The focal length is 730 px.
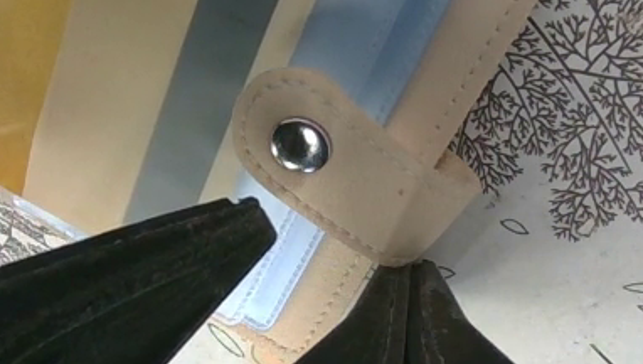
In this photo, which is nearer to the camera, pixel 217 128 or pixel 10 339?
pixel 10 339

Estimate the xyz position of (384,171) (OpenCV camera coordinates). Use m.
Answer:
(0.011, -0.002, 0.119)

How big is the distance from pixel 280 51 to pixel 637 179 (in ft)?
0.23

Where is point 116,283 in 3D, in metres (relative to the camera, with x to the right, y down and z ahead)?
(-0.023, 0.012, 0.086)

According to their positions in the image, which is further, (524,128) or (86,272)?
(524,128)

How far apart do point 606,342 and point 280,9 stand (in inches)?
3.66

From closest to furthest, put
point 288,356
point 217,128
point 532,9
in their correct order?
point 532,9 < point 217,128 < point 288,356

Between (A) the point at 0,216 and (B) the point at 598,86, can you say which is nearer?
(B) the point at 598,86

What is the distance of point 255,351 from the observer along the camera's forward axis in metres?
0.17

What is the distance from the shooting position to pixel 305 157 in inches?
4.71

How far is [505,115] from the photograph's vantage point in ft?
0.43

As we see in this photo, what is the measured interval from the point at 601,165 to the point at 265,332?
0.267ft

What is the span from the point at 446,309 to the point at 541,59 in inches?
1.89

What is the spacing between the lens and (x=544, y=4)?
0.12 metres

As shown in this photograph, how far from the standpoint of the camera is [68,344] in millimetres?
83

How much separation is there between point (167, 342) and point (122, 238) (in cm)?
2.2

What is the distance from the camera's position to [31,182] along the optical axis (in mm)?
157

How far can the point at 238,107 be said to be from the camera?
118 mm

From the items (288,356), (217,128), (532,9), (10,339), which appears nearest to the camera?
(10,339)

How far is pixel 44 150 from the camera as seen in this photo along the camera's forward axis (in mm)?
153

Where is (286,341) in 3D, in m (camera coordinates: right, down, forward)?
(-0.007, 0.035, 0.163)

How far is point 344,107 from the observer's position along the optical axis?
116mm
